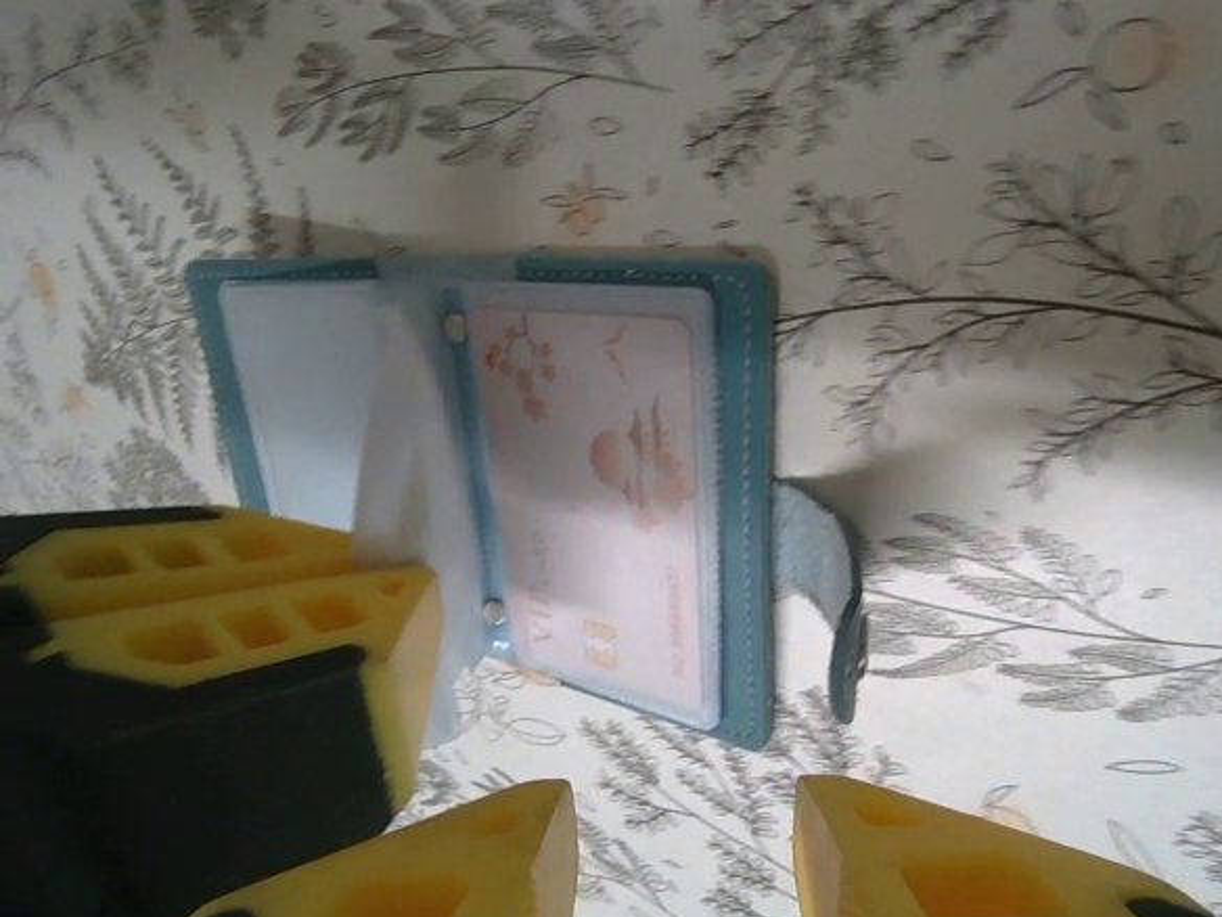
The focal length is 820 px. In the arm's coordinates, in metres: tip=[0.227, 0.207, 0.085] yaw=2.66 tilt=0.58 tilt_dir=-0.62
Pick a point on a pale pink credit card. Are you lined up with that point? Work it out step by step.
Pale pink credit card: pixel (593, 409)
Going straight down, the gripper lands at: (897, 570)
Offset right in the picture ≈ -0.065 m
Offset up in the picture ≈ 0.025 m
Picture right, in the arm's axes = (cos(yaw), sin(yaw)) = (cos(2.66), sin(2.66)) = (-0.886, 0.463)
Picture up, in the arm's axes = (-sin(yaw), cos(yaw)) = (-0.463, -0.886)
Move = offset right * picture right + offset up * picture up = -0.065 * (-0.886, 0.463) + 0.025 * (-0.463, -0.886) = (0.046, -0.052) m
Target = tip + move = (0.227, 0.207) + (0.046, -0.052) = (0.273, 0.155) m
Distance to move = sqrt(0.046^2 + (-0.052)^2) = 0.069 m
Lined up (within 0.02 m)? 0.069 >= 0.02, so no
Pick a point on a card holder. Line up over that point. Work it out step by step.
Card holder: pixel (547, 428)
Going straight down, the gripper lands at: (897, 570)
Offset right in the picture ≈ -0.077 m
Offset up in the picture ≈ 0.018 m
Picture right, in the arm's axes = (cos(yaw), sin(yaw)) = (cos(2.66), sin(2.66)) = (-0.886, 0.463)
Picture up, in the arm's axes = (-sin(yaw), cos(yaw)) = (-0.463, -0.886)
Move = offset right * picture right + offset up * picture up = -0.077 * (-0.886, 0.463) + 0.018 * (-0.463, -0.886) = (0.060, -0.052) m
Target = tip + move = (0.227, 0.207) + (0.060, -0.052) = (0.287, 0.155) m
Distance to move = sqrt(0.060^2 + (-0.052)^2) = 0.079 m
Lined up before moving (within 0.02 m)? 0.079 >= 0.02, so no
